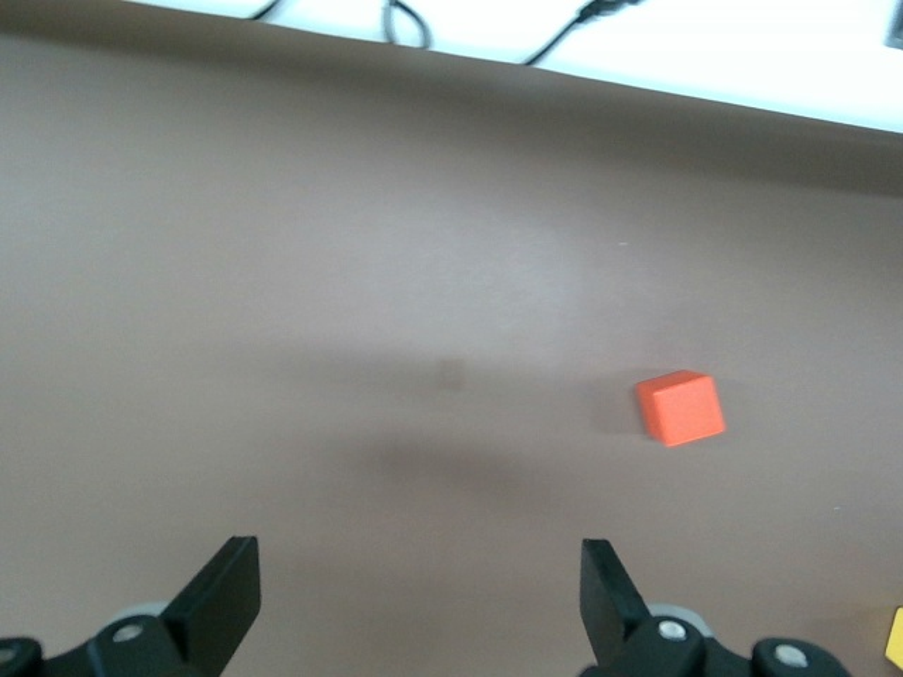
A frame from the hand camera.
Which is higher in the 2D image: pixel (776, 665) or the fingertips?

the fingertips

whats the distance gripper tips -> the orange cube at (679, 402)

13.7 inches

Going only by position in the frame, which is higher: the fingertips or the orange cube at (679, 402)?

the orange cube at (679, 402)

